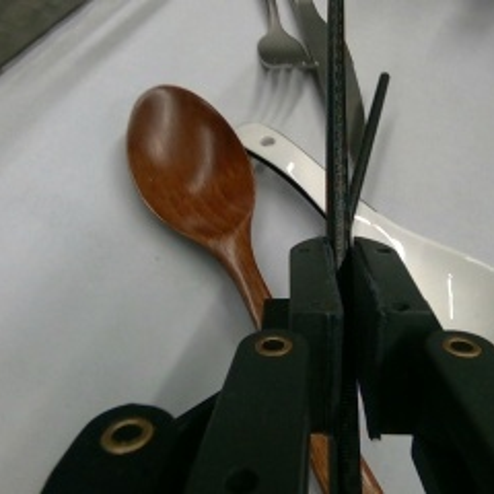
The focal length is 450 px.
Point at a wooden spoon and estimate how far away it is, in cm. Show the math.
Location: (186, 153)
Endpoints: (177, 232), (251, 166)
Span in the image = √((251 - 177)² + (232 - 166)²) = 99 px
Physical span ≈ 3.7 cm
Depth = focal length · physical span / span in the image = 450 · 3.7 / 99 = 16.8 cm
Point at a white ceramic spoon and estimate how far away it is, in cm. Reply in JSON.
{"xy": [480, 303], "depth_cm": 14.9}
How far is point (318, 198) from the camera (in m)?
0.162
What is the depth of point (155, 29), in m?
0.216
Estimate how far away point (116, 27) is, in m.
0.212
